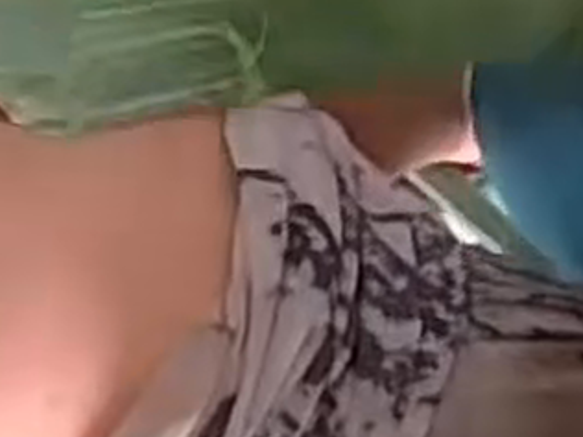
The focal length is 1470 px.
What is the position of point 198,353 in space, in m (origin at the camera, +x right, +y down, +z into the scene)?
(-0.021, 0.030, 0.338)

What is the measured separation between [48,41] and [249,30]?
0.216 ft

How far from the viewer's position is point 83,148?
1.097 ft

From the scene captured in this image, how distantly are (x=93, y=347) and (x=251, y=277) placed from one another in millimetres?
39

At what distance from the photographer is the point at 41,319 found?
32.8 centimetres

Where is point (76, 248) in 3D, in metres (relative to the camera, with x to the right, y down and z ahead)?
(-0.047, 0.006, 0.331)

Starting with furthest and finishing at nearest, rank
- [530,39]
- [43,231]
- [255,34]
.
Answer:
[530,39] → [255,34] → [43,231]

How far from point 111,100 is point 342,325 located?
0.08 m

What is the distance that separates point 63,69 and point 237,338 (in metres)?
0.07

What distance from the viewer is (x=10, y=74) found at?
320 mm

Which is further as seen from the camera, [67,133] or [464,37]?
[464,37]

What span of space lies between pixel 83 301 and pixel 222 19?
0.08 meters

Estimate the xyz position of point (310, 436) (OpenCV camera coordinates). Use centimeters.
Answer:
(0.5, 5.1, 35.2)

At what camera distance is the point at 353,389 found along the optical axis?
35.9 centimetres

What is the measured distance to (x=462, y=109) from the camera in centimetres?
63.0

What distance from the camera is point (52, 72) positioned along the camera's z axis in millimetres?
328

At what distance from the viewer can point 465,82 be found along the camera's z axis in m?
0.63

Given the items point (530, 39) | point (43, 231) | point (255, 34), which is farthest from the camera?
point (530, 39)

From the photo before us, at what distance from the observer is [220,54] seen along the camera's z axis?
1.206 ft

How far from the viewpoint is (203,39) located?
14.33 inches

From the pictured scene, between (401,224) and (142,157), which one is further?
(401,224)

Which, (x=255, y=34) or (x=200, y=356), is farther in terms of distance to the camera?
(x=255, y=34)

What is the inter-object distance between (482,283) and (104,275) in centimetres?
11.6
